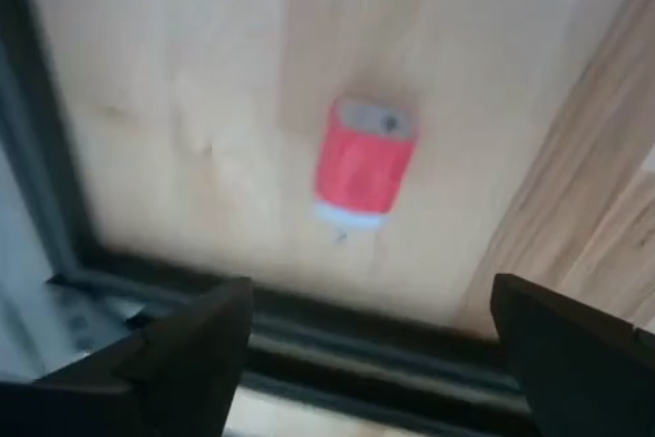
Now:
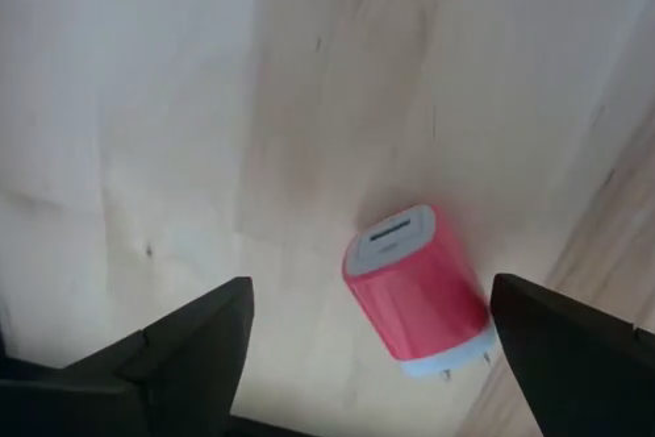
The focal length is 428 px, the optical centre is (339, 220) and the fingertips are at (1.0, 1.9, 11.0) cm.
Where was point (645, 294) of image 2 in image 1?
[617, 175]
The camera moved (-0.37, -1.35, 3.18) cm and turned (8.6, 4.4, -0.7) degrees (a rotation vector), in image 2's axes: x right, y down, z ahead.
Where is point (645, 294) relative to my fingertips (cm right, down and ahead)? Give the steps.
Match in image 1: (617, 175)
Lens distortion: small
Corrected for the turn = (617, 175) rotated by (-8.6, -4.4, 0.7) degrees = (572, 243)
Parallax in x = 572 - 645 = -73 px
Pixels from centre = 572 - 339 = 233 px
Depth = (focal length · move right - pixels from centre · move ahead) / parallax = (428 · (-0.37) - 233 · 3.18) / (-73) = (-158.36 - 740.94) / (-73) = -899.3 / (-73) = 12.3 cm
Right of the camera = (x - centre x) · depth / focal length = (645 - 339) · 12.3 / 428 = 8.8 cm
Down from the camera = (y - centre y) · depth / focal length = (294 - 220) · 12.3 / 428 = 2.1 cm
From the fingertips = (right, down, depth) - fingertips = (8.8, 2.1, 12.3) - (1.0, 1.9, 11.0) = (7.8, 0.2, 1.3) cm
Would the fingertips close on that exact spot? no
